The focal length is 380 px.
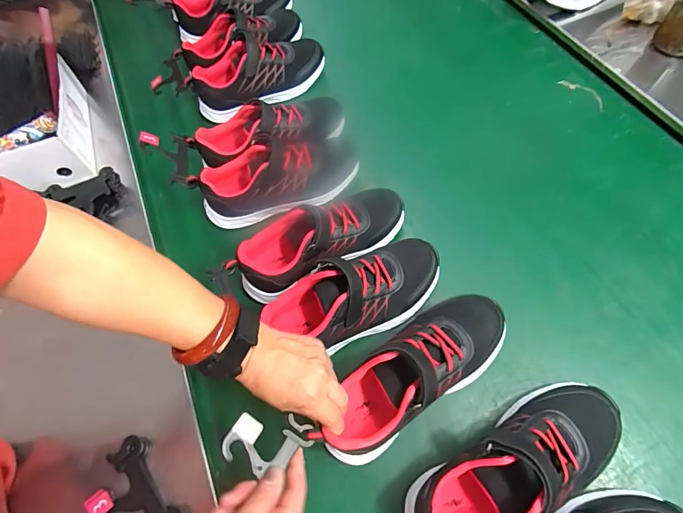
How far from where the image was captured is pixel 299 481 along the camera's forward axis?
33.6cm

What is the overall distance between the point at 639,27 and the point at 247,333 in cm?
86.3

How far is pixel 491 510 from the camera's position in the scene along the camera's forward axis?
0.37 meters

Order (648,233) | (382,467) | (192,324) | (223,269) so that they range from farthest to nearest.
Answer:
(648,233) > (223,269) > (382,467) > (192,324)

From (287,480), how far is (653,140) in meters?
0.70

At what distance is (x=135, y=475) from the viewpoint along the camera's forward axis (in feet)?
1.29

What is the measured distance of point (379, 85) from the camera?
34.07 inches

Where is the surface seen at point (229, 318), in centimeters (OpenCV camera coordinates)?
(-10.0, 5.6, 34.0)

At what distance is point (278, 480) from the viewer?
33.1 cm

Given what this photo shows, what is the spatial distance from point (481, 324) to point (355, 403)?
0.538ft

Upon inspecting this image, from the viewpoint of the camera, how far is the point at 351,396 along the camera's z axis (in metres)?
0.43

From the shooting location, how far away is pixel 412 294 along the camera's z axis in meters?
0.47

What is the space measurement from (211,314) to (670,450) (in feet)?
1.62

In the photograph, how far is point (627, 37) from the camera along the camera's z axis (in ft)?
2.22

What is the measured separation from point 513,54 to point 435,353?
654 mm

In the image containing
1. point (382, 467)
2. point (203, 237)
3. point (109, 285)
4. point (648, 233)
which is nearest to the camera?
point (109, 285)

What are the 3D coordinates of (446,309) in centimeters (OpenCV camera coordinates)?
(11.8, 6.0, 42.5)

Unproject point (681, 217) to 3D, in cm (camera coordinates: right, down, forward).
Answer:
(47.0, -5.4, 52.6)

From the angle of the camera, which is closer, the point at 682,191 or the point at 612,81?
the point at 682,191

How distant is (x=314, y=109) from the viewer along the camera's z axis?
60.7 cm

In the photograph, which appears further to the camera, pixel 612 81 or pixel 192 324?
pixel 612 81

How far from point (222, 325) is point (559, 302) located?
418 millimetres
